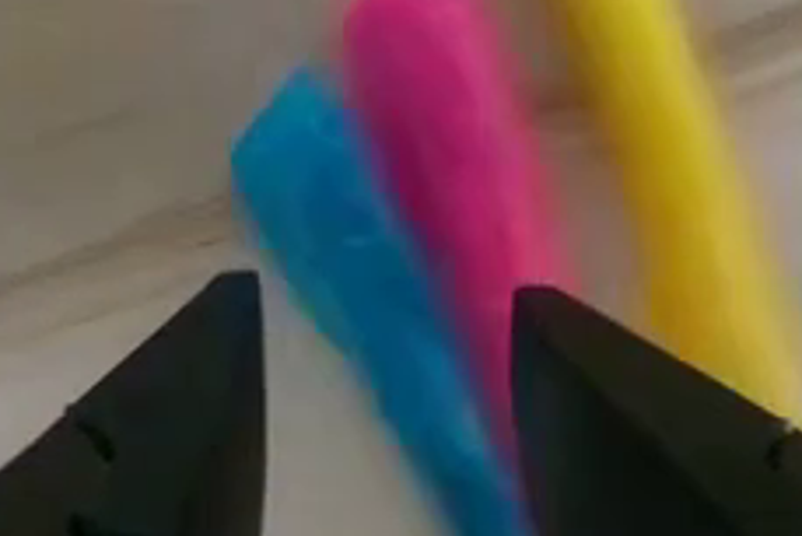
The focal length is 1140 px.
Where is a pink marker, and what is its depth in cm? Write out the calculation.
Location: (422, 54)
Opposite edges: (408, 219), (538, 166)
Apparent span = √((538 - 408)² + (219 - 166)²) = 140 px
Physical span ≈ 1.5 cm
Distance = focal length × physical span / apparent span = 1140 × 1.5 / 140 = 12.2 cm
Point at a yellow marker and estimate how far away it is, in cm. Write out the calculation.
Location: (719, 303)
Opposite edges: (608, 138), (717, 98)
Apparent span = √((717 - 608)² + (138 - 98)²) = 116 px
Physical span ≈ 1.2 cm
Distance = focal length × physical span / apparent span = 1140 × 1.2 / 116 = 11.8 cm
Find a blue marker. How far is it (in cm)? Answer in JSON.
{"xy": [306, 180], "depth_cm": 11.9}
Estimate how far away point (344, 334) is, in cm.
12.6
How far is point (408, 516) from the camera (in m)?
0.137
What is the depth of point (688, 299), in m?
0.124
